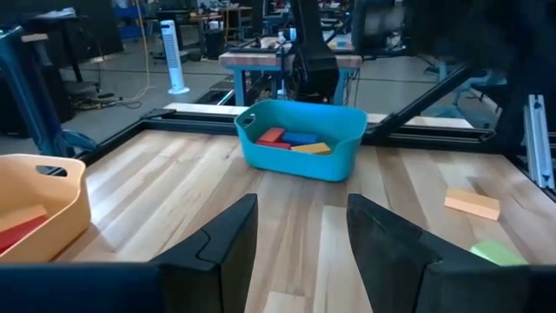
Please report the left/right offset of the red block located at column 273, row 135 from the gripper.
Answer:
2.4 cm to the left.
Distance the end effector must still advance to draw even with the red block located at column 273, row 135?
Answer:
40.3 cm.
